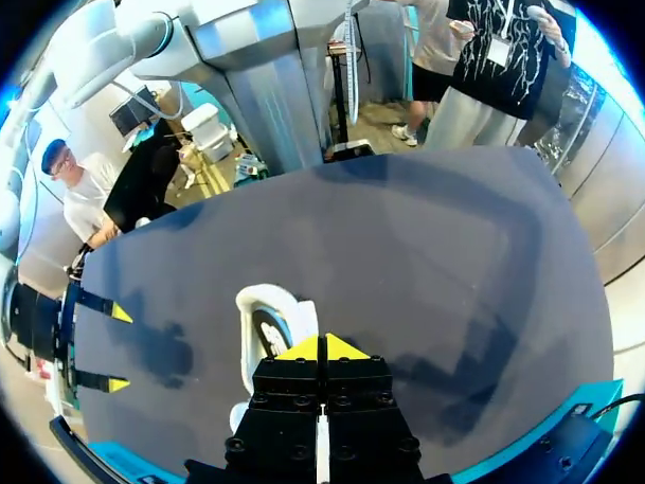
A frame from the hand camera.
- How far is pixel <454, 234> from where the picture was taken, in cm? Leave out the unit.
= 34.8
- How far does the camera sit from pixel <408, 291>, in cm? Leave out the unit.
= 31.7
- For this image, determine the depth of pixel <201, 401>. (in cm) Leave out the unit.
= 26.9
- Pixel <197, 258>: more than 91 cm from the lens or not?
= No.
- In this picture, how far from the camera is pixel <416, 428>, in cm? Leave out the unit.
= 21.4
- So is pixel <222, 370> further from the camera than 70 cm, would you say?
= No.
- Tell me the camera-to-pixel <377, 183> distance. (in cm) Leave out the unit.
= 42.3
